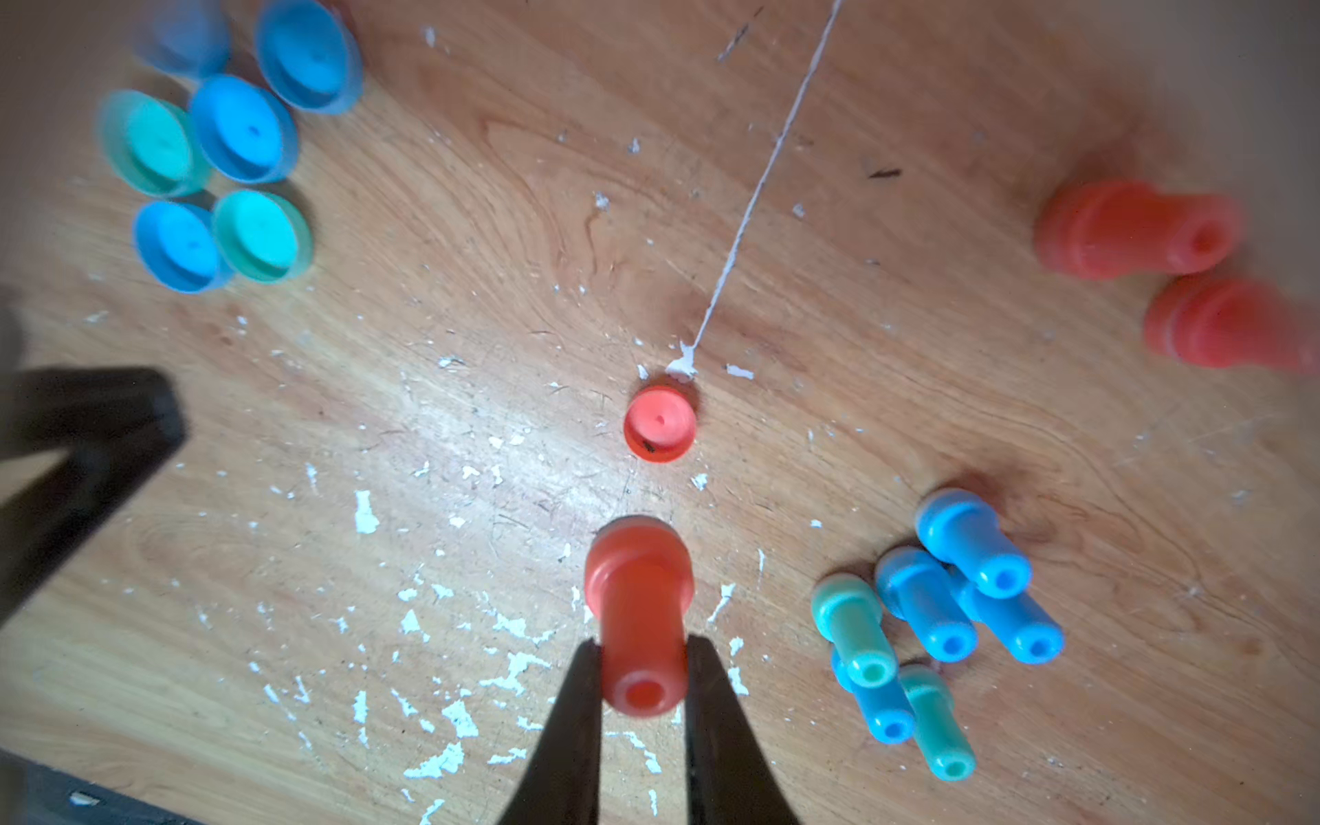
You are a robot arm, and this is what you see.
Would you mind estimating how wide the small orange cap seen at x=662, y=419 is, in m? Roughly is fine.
0.03 meters
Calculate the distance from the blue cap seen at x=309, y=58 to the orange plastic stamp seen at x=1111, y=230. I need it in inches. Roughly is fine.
9 inches
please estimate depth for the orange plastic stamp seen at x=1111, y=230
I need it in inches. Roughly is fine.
5 inches
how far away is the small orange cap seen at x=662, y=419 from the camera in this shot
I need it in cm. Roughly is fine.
17 centimeters
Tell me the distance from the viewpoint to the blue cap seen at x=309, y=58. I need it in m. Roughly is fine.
0.13 meters
